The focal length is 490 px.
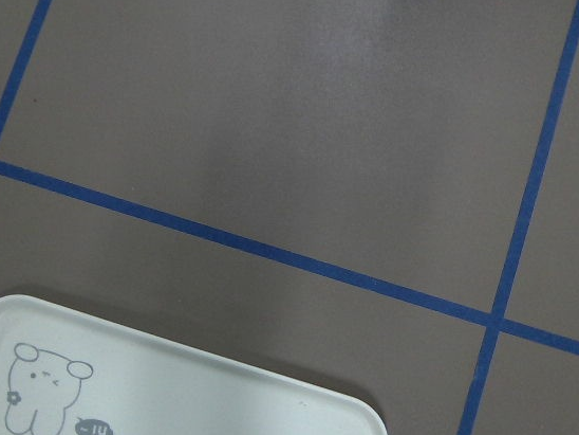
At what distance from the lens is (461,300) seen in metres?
0.37

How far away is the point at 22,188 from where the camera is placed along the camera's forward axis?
0.36m

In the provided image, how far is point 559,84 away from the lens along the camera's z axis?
38.5 cm

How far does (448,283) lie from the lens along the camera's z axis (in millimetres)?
368

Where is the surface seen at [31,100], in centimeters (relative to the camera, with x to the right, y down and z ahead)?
(-19.9, -9.0, 37.0)

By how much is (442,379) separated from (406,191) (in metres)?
0.14

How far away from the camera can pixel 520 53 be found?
0.39 metres

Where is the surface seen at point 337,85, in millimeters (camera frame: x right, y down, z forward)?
(37, -102, 379)

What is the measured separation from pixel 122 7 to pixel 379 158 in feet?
0.76

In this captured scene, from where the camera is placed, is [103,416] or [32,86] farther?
[32,86]

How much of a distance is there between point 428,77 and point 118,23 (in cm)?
24.4

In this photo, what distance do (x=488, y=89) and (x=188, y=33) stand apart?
0.24 meters

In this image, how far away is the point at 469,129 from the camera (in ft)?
1.25

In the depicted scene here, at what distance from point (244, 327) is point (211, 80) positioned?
19.0cm

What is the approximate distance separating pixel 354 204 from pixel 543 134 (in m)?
0.16

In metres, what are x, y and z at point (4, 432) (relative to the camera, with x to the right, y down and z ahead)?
(-0.206, 0.156, 0.344)

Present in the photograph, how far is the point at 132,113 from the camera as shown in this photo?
14.65 inches

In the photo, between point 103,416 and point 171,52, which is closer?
point 103,416

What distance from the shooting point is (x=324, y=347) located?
36.1 centimetres

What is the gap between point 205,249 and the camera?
0.36 m
